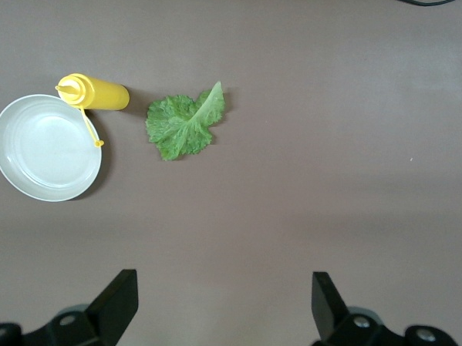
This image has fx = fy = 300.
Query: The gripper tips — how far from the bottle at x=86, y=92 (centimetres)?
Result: 36.1 centimetres.
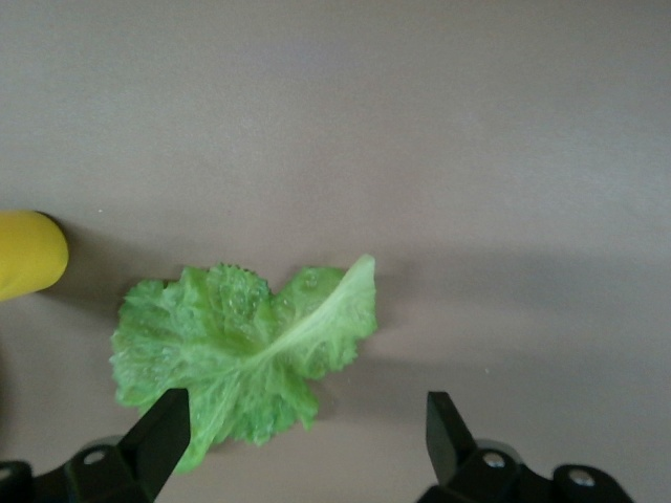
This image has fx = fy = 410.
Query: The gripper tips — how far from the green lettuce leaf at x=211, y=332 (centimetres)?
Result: 8.5 centimetres.
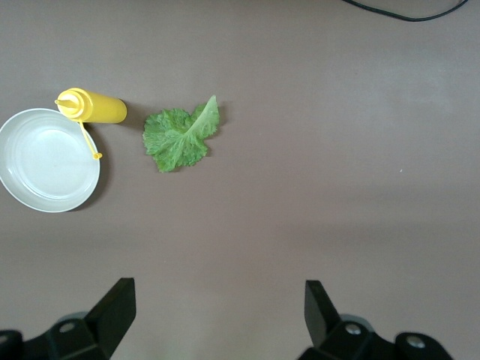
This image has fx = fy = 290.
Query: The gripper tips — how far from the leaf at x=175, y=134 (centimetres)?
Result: 41.4 centimetres.
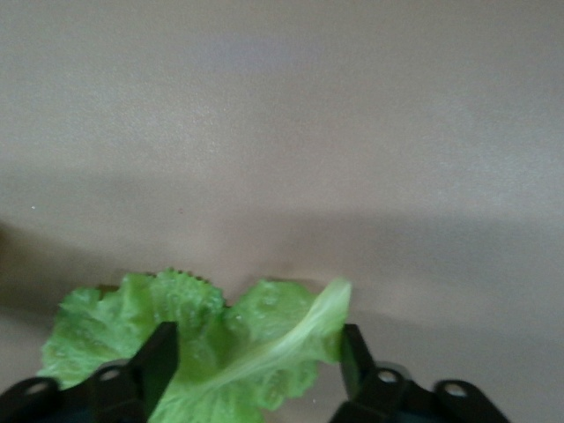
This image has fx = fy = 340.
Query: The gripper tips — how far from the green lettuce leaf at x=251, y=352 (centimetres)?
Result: 1.7 centimetres.
